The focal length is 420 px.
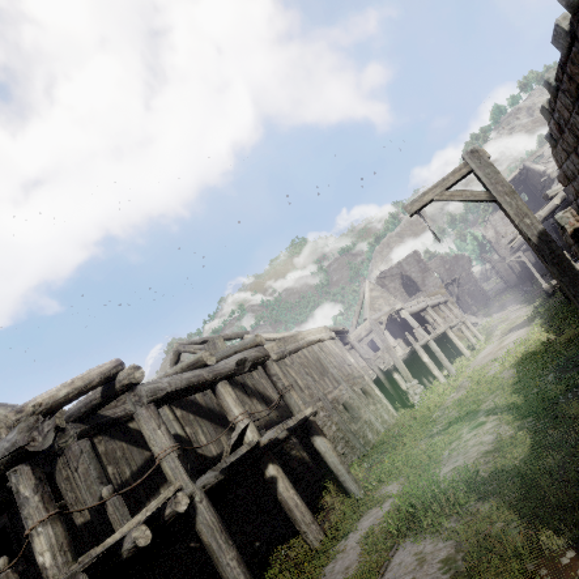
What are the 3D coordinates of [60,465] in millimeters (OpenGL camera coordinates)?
(-5071, -3972, -9675)

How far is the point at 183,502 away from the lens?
742 centimetres

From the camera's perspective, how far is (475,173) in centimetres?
667

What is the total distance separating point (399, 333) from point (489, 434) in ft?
68.8

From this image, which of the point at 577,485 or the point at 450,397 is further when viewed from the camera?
the point at 450,397

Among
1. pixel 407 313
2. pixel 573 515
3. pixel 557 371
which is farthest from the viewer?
pixel 407 313

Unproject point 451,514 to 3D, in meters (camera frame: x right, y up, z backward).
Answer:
(2.47, -3.42, -6.09)

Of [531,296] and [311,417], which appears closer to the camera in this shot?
[311,417]

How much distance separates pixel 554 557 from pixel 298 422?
7.54 metres

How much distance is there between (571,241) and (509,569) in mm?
10495

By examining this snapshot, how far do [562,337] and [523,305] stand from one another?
99.0ft

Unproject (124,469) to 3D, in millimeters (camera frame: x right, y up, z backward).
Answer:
(-3718, -4143, -9766)

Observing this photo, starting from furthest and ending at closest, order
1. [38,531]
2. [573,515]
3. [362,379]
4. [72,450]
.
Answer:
[362,379], [72,450], [38,531], [573,515]

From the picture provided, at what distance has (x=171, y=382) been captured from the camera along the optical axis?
30.7 feet

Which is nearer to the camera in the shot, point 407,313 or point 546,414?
point 546,414

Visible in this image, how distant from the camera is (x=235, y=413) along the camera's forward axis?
1012 cm

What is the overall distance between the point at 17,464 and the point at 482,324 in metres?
47.5

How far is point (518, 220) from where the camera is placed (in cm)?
631

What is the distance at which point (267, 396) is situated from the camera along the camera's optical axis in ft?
48.9

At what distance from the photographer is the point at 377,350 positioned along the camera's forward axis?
3048cm

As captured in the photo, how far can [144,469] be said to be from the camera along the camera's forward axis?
10083mm

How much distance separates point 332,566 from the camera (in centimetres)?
711

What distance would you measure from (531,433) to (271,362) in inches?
280
